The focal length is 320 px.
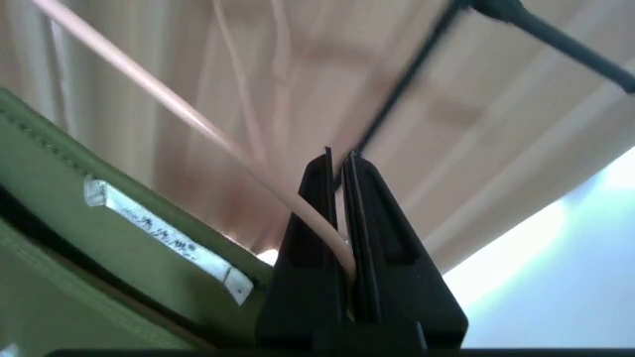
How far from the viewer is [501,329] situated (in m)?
1.023

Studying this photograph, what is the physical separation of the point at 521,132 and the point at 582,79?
169 mm

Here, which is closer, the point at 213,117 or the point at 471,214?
the point at 213,117

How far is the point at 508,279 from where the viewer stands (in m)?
1.025

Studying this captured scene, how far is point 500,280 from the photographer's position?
3.441 feet

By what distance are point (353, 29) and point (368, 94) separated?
0.529 feet

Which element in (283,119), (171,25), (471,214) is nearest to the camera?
(171,25)

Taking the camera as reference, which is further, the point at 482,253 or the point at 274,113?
the point at 482,253

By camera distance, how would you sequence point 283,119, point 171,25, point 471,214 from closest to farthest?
1. point 171,25
2. point 283,119
3. point 471,214

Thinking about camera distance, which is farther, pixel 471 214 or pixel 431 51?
pixel 471 214

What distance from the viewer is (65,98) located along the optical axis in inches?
29.50

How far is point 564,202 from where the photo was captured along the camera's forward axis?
0.909 meters

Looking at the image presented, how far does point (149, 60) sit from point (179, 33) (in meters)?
0.101

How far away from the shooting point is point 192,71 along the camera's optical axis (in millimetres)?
703

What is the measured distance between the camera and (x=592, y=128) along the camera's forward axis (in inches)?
31.02

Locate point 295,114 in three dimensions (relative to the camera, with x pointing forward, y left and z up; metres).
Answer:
(0.798, 0.052, 0.162)

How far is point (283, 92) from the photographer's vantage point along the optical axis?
752mm

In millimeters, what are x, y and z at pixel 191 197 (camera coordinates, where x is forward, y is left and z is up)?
(1019, 392, -56)

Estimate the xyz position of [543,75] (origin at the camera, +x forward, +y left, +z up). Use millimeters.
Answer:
(755, -535, 247)

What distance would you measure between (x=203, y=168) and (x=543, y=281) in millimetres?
1034

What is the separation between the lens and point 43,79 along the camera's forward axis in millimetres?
690

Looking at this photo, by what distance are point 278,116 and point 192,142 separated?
0.248m

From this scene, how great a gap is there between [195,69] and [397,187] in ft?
2.132
